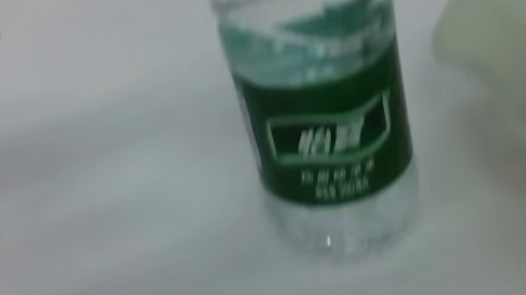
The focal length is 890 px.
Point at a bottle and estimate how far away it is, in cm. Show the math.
Location: (322, 70)
Opposite edges: (217, 30), (391, 6)
Apparent size = sqrt((391 - 217)^2 + (30 - 6)^2) = 176 px
Actual size ≈ 5.8 cm
Depth = focal length * actual size / apparent size = 890 * 5.8 / 176 = 29.3 cm
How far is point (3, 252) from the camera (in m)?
0.374
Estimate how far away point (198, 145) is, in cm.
41.3
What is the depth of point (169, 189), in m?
0.390
